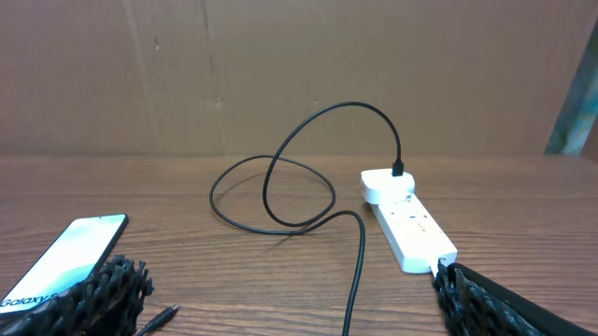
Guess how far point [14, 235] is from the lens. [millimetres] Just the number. 410
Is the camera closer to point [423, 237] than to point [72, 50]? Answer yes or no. Yes.
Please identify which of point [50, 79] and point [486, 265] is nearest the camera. point [486, 265]
